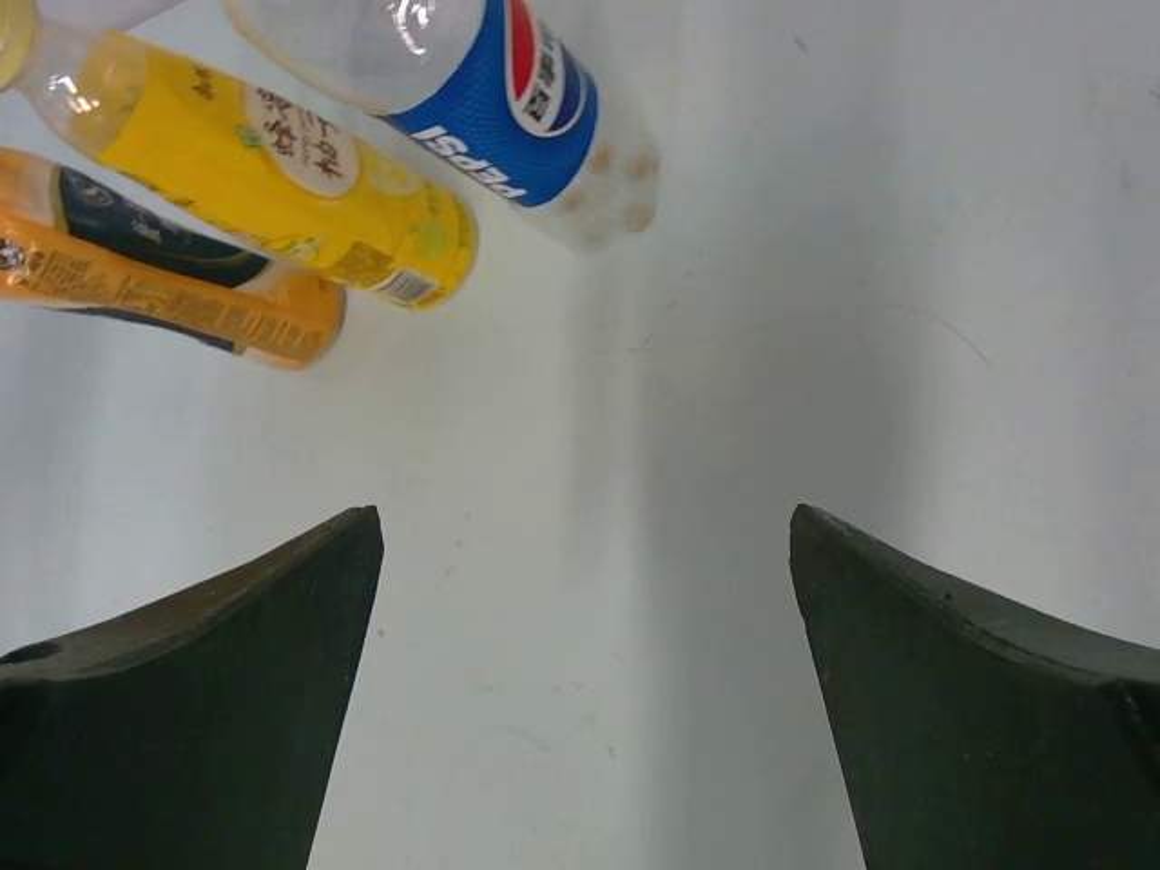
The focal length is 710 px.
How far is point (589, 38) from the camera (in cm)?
35.9
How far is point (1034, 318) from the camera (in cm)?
25.7
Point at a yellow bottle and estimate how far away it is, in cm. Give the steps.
Position in the image: (227, 149)
Edges: (194, 213), (259, 89)
Apparent span = sqrt((259 - 194)**2 + (213 - 89)**2) = 140 px
Physical span ~ 5.3 cm
Distance = focal length * physical span / apparent span = 710 * 5.3 / 140 = 26.9 cm
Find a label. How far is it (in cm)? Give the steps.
Position in the image: (510, 118)
Edges: (459, 169), (566, 48)
Apparent span = sqrt((566 - 459)**2 + (169 - 48)**2) = 162 px
Physical span ~ 5.7 cm
Distance = focal length * physical span / apparent span = 710 * 5.7 / 162 = 25.0 cm
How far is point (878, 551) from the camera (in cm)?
11.2
